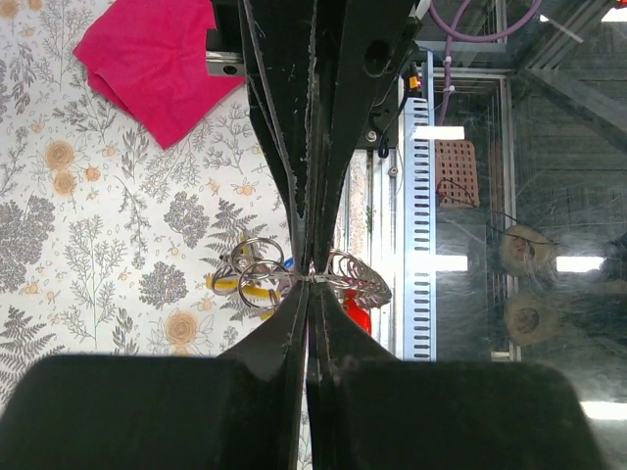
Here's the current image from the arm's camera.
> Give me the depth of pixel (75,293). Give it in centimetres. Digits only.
48.0
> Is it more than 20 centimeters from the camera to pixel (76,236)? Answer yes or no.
yes
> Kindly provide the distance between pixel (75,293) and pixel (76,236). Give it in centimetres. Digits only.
7.3
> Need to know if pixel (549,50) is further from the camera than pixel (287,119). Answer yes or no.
yes
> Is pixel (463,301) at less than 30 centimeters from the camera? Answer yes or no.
no
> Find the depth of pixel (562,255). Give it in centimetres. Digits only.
47.9
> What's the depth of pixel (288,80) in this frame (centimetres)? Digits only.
11.0
